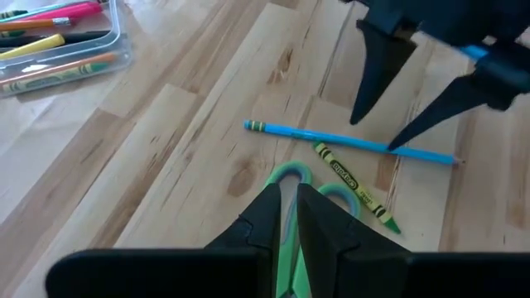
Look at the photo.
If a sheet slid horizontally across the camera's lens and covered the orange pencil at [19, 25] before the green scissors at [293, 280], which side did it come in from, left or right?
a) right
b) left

b) left

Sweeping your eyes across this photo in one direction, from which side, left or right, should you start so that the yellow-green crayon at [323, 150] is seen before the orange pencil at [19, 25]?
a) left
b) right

b) right

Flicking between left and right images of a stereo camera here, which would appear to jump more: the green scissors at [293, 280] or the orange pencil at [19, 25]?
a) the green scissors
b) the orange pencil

a) the green scissors

